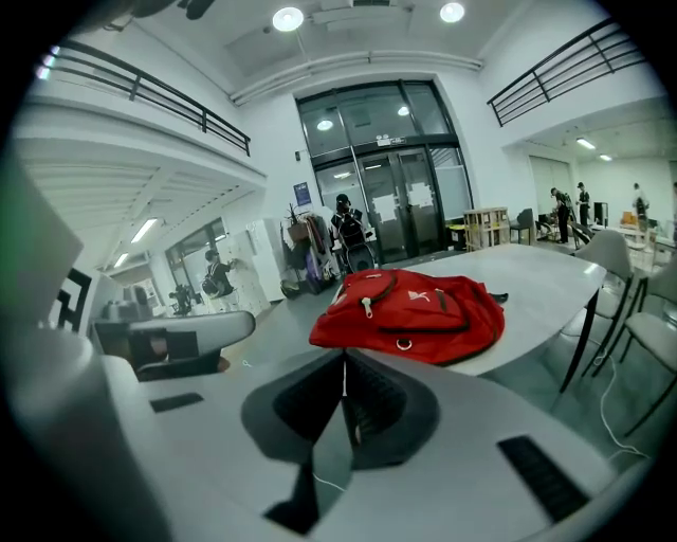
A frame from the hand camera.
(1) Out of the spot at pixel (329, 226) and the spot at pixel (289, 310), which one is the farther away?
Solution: the spot at pixel (329, 226)
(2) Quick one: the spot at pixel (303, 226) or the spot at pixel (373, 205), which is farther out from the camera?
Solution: the spot at pixel (373, 205)
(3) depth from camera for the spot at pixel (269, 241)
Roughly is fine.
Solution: 287 cm
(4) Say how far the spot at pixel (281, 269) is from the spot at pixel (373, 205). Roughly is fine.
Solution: 235 cm
